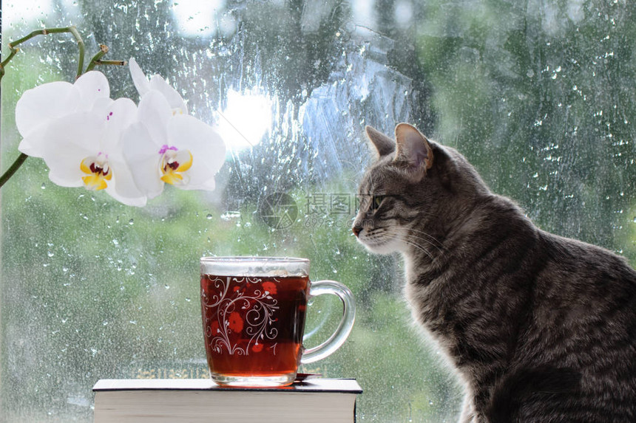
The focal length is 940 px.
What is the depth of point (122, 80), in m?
0.983
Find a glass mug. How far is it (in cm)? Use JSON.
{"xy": [263, 319], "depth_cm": 80.2}
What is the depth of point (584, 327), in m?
0.853
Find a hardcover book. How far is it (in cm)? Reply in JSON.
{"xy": [224, 402], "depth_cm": 79.8}
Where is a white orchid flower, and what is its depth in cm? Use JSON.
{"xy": [93, 150], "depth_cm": 65.1}
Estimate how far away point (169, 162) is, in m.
0.670
